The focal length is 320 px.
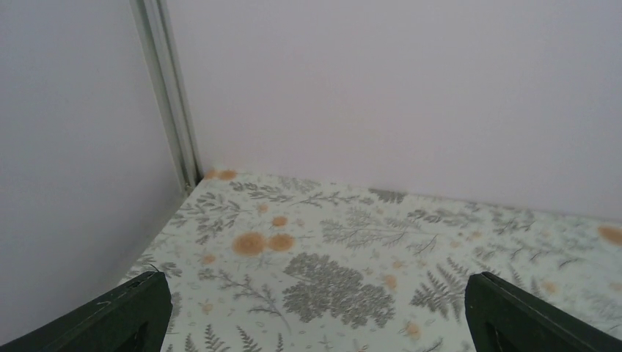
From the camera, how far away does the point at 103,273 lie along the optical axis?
1.239 feet

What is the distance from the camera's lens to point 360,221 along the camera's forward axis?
443 millimetres

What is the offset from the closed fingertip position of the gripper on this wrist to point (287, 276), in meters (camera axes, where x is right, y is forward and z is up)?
(-0.031, 0.272, -0.082)

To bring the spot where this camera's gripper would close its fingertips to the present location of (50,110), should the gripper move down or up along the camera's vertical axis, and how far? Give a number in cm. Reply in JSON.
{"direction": "up", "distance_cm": 9.4}

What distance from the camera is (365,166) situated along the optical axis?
1.596ft

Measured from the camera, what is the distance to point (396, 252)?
0.398 m

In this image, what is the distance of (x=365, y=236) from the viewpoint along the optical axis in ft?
1.379

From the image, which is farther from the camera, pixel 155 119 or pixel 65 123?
pixel 155 119

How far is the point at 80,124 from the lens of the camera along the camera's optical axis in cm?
32.4

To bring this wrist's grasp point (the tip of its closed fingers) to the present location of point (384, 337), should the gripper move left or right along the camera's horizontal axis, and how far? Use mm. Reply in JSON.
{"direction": "right", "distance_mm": 69}

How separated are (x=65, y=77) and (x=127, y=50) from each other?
9.2 centimetres

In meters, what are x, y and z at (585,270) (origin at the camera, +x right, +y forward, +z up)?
(0.332, 0.381, -0.116)

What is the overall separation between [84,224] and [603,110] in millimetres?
611

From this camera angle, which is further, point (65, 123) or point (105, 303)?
point (65, 123)

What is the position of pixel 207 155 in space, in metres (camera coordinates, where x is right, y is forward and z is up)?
(-0.174, 0.529, 0.032)

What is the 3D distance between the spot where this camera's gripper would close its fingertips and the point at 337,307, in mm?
264

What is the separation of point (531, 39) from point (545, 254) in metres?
0.262

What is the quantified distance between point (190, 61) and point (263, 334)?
0.358 metres

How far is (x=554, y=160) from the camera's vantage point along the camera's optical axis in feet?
1.389

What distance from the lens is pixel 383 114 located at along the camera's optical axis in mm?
432

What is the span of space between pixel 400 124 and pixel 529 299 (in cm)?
38.2

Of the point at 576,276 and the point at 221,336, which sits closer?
the point at 221,336

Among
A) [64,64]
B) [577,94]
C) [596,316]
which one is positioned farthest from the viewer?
[577,94]

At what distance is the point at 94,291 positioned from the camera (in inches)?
14.42

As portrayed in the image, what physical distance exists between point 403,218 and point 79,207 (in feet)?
1.296

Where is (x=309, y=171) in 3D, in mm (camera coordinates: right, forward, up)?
(-4, 512, 5)

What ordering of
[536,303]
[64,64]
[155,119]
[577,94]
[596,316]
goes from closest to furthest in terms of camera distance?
1. [536,303]
2. [64,64]
3. [596,316]
4. [577,94]
5. [155,119]
